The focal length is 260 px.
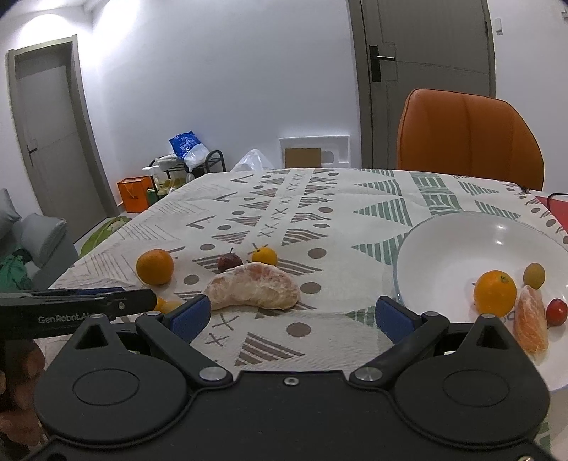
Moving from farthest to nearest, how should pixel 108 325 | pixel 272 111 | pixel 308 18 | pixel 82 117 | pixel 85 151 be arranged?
pixel 85 151 > pixel 82 117 > pixel 272 111 > pixel 308 18 > pixel 108 325

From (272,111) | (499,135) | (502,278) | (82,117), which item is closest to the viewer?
(502,278)

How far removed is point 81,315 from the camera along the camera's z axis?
11.4cm

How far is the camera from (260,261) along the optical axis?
258mm

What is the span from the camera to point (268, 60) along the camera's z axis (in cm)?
146.0

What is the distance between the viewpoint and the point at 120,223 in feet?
7.215

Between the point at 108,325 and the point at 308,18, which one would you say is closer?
the point at 108,325

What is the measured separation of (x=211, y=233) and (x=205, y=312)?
8.94 inches

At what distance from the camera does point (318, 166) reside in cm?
170.7

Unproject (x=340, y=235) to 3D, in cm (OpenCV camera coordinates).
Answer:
(5.5, 0.1, 29.7)

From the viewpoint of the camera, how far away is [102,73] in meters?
1.758

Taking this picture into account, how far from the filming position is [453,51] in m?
1.075

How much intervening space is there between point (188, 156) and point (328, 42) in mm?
1241

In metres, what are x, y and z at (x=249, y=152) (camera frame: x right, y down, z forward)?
(-0.285, -0.548, 1.695)

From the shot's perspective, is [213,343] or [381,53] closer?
[213,343]

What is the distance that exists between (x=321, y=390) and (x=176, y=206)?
17.97 inches

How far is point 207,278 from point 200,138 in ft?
6.344

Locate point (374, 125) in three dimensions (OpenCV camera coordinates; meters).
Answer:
(0.516, -0.681, 1.506)

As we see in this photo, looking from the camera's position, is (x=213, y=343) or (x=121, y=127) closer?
(x=213, y=343)

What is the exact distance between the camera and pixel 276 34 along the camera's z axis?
134.7 cm

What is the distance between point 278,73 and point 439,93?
1.221 metres

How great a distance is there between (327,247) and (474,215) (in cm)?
16.7

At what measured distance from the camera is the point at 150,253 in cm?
25.6
